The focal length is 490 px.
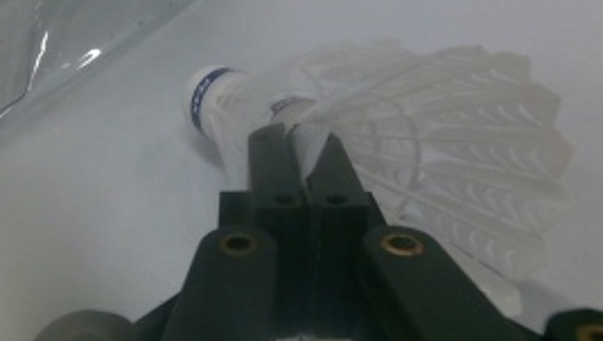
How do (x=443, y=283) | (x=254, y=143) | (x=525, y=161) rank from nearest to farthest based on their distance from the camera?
(x=443, y=283)
(x=254, y=143)
(x=525, y=161)

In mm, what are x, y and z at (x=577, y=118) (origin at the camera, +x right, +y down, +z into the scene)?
(84, -16, 159)

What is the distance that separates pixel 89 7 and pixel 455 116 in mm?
203

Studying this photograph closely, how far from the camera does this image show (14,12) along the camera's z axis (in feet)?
0.848

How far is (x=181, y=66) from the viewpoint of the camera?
8.09 inches

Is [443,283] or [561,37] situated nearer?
[443,283]

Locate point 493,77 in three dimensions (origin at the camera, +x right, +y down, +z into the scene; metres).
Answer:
(0.053, -0.026, 0.142)

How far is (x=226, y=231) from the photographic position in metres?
0.076

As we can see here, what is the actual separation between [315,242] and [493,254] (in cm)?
6.0

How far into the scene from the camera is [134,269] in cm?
15.1

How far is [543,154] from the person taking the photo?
0.439 ft

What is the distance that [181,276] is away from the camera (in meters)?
0.147

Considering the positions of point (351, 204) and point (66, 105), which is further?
point (66, 105)

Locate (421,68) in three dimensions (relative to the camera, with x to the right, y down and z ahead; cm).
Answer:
(3.4, -2.9, 14.4)

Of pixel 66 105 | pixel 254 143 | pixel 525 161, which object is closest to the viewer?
pixel 254 143

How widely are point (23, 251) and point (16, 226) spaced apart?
1.3cm

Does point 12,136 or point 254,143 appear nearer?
point 254,143

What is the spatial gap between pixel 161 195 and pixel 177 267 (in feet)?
0.095

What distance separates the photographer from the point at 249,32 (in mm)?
212

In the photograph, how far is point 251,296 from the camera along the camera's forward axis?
0.204 ft

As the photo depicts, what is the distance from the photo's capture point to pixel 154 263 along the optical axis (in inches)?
5.95

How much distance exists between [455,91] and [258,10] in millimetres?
114

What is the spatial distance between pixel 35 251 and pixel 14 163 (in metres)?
0.048
